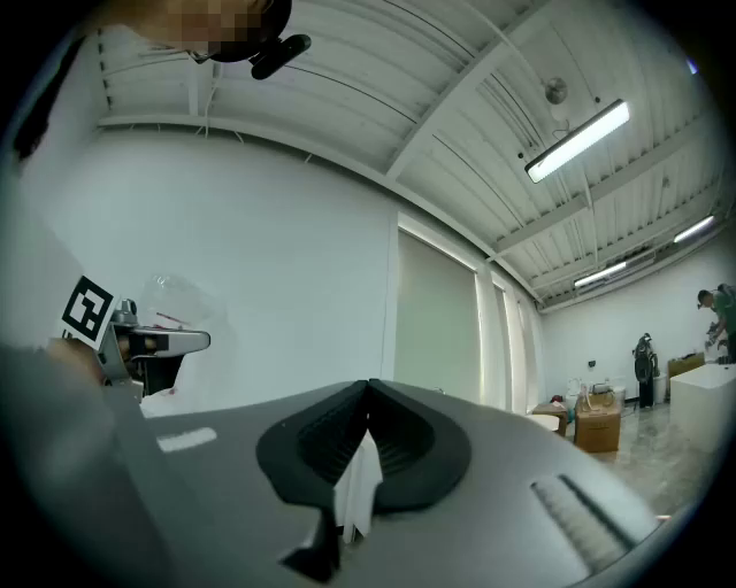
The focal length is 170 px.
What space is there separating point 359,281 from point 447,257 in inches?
60.25

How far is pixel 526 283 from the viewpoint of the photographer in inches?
106.74

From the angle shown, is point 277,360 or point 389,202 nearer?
point 277,360

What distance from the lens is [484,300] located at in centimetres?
217.2

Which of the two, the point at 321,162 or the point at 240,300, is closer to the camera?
the point at 240,300

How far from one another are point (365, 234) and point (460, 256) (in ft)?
5.010

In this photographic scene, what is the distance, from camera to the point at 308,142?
1.140 meters

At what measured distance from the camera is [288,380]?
2.478ft

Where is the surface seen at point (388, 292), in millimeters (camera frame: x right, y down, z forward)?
(140, 3, 1222)

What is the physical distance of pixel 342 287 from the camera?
3.497 ft

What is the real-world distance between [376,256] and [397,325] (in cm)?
58.2

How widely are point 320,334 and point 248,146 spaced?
1.706m

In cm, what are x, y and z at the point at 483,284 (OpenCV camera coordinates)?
(168.5, -11.2, 227.6)

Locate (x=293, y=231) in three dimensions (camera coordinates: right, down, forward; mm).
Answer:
(-478, -389, 1035)

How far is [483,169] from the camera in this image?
1.335 m

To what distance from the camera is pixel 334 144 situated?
1267 mm

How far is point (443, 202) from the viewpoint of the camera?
1817 millimetres

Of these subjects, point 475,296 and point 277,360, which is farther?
point 475,296

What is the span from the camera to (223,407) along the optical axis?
1.859 feet

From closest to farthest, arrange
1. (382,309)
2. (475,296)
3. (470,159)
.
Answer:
(382,309)
(470,159)
(475,296)

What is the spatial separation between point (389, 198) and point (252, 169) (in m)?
1.263

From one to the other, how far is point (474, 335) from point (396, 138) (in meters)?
2.284

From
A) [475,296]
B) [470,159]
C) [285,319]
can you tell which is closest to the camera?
[285,319]
